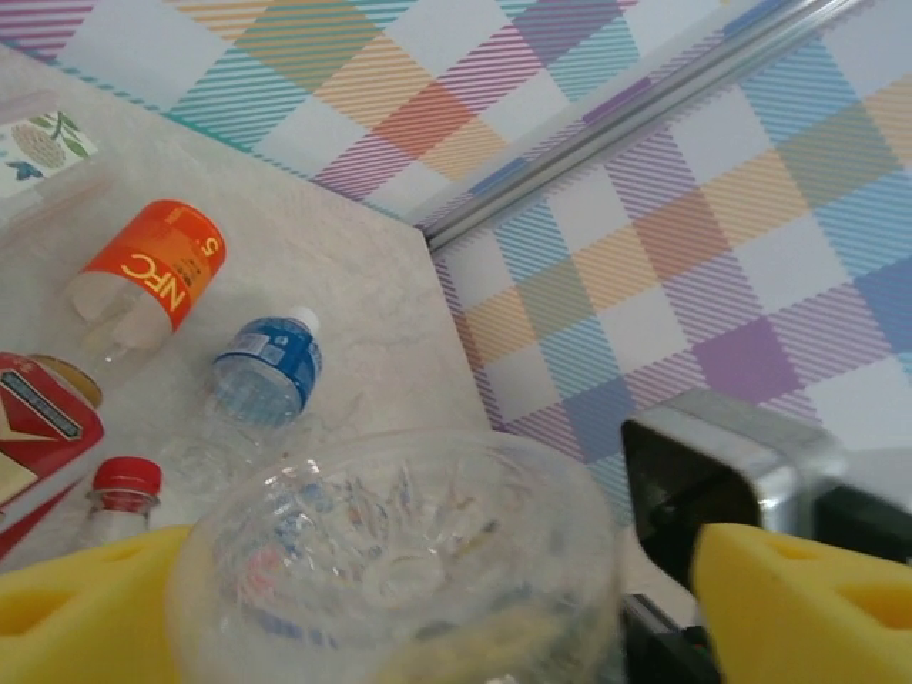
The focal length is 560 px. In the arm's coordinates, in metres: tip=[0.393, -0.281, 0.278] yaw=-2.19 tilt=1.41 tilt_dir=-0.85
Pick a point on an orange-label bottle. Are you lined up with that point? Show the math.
Orange-label bottle: at (168, 250)
Going straight down, the gripper lands: left of the picture
Gap right in the picture ~ -0.026 m, ignoring height (the point only appears right of the landing spot because of the viewpoint)
Gap up in the picture ~ 0.232 m
Picture right, in the arm's axes = (cos(yaw), sin(yaw)) = (cos(-2.19), sin(-2.19)) = (-0.580, -0.814)
Picture up, in the arm's axes = (-sin(yaw), cos(yaw)) = (0.814, -0.580)
Move = gap right * picture right + gap up * picture up = -0.026 * (-0.580, -0.814) + 0.232 * (0.814, -0.580) = (0.204, -0.113) m
Goal = tip + move = (0.393, -0.281) + (0.204, -0.113) = (0.597, -0.394) m
Length of the move = sqrt(0.204**2 + (-0.113)**2) = 0.233 m
Lined up (within 0.02 m)? 0.233 >= 0.02, so no
